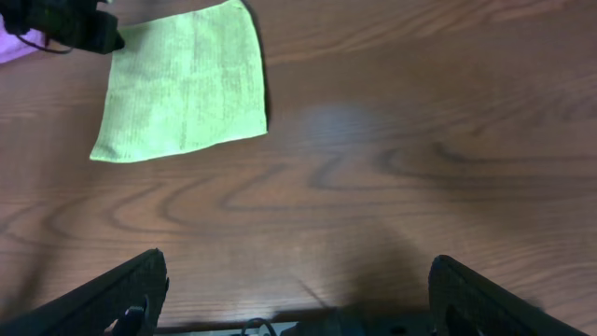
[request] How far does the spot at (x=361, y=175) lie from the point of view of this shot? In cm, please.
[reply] 41.2 cm
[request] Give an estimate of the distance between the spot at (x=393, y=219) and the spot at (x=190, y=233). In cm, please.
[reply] 28.0 cm
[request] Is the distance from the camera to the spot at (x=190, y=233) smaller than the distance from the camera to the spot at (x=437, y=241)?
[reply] no
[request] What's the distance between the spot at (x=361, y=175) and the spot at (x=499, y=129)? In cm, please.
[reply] 19.1 cm
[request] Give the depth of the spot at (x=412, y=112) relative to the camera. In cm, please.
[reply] 42.8 cm
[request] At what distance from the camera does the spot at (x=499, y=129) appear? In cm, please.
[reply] 39.6 cm
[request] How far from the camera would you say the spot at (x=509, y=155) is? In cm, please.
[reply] 38.3 cm
